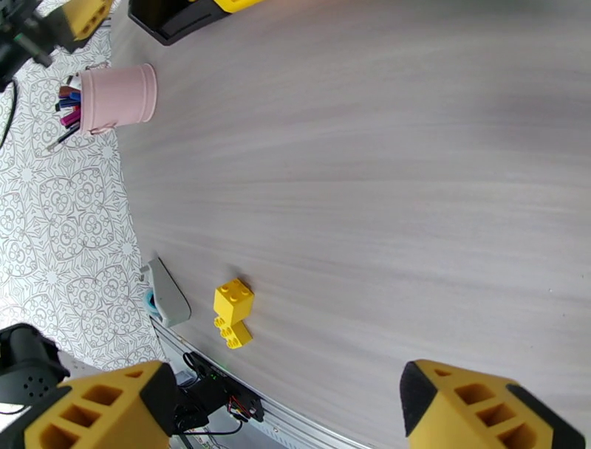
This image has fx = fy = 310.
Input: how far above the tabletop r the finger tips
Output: Approx. 5.5 inches.
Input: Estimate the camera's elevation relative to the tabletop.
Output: Approx. 7.5 inches.
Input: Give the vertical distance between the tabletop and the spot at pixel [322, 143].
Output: Approx. 0.0 inches.
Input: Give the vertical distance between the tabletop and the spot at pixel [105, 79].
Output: Approx. 3.1 inches.
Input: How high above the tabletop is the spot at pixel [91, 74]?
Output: Approx. 3.9 inches.
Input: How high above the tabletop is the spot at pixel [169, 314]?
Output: Approx. 1.5 inches.
